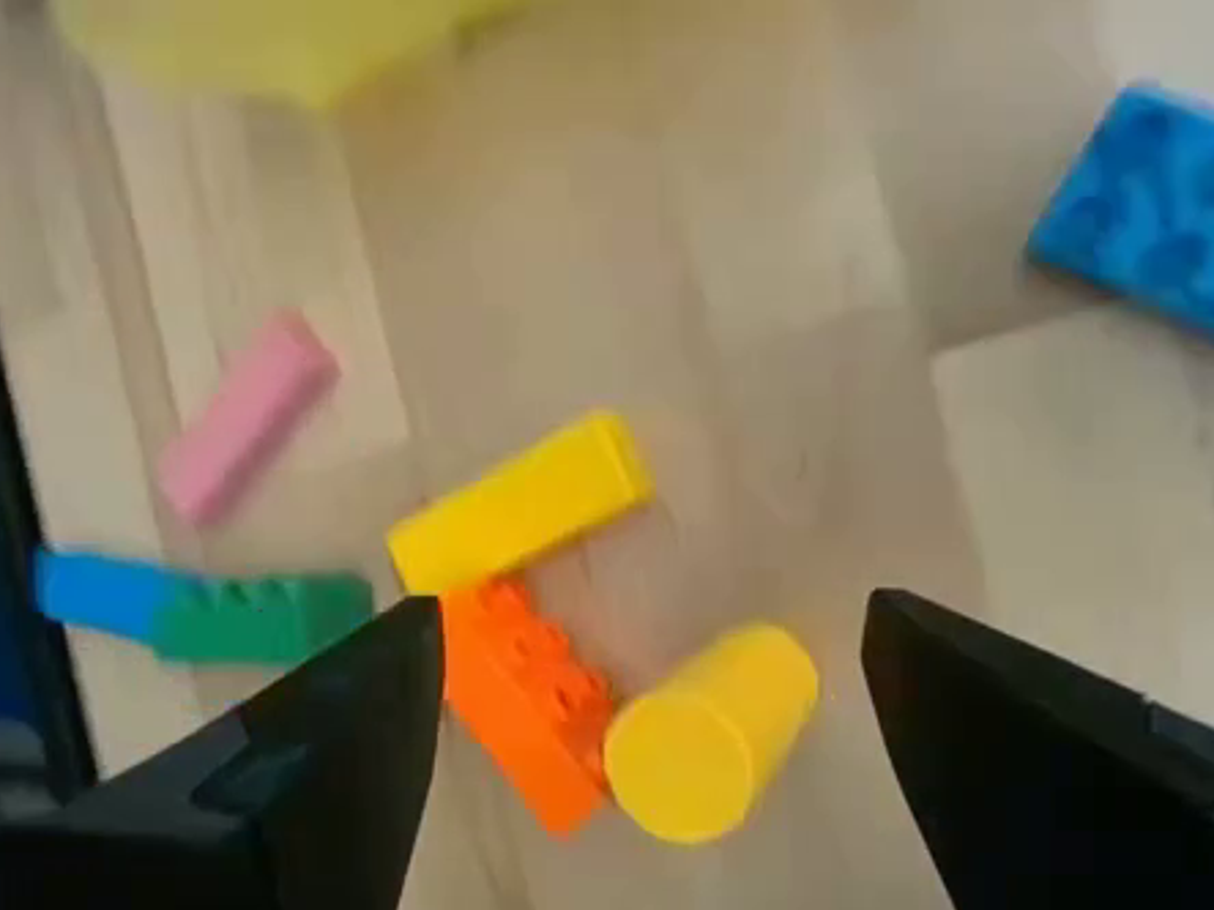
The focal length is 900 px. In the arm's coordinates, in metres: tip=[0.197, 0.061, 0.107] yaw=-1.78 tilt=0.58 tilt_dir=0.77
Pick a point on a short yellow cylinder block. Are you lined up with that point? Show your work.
Short yellow cylinder block: at (712, 731)
Going straight down, the gripper lands at: (842, 556)
Error right in the image ~ -0.009 m
Error up in the image ~ -0.024 m
Image right, in the arm's axes = (cos(yaw), sin(yaw)) = (cos(-1.78), sin(-1.78)) = (-0.208, -0.978)
Image up, in the arm's axes = (-sin(yaw), cos(yaw)) = (0.978, -0.208)
Move = error right * image right + error up * image up = -0.009 * (-0.208, -0.978) + (-0.024) * (0.978, -0.208) = (-0.022, 0.014) m
New position = tip + move = (0.197, 0.061) + (-0.022, 0.014) = (0.175, 0.075) m
Distance to move = sqrt((-0.022)**2 + 0.014**2) = 0.026 m
Lined up (within 0.02 m)? 0.026 >= 0.02, so no
